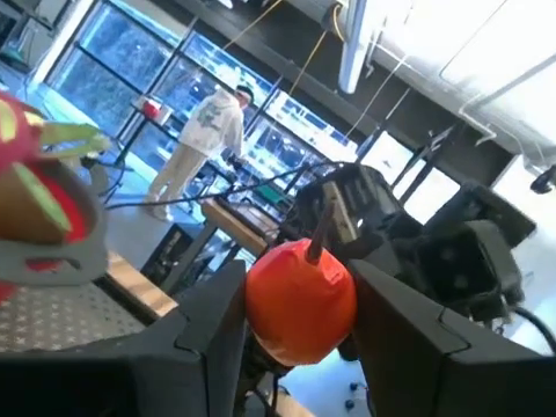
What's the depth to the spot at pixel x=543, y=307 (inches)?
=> Approx. 146.0 inches.
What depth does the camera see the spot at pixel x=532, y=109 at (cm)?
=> Approx. 347.2 centimetres.
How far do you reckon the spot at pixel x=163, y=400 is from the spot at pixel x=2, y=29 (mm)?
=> Approx. 4194 millimetres.
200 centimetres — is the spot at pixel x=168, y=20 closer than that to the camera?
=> No.
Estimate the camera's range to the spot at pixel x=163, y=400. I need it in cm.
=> Approx. 4.1 centimetres.
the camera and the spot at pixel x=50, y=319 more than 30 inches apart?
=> No.
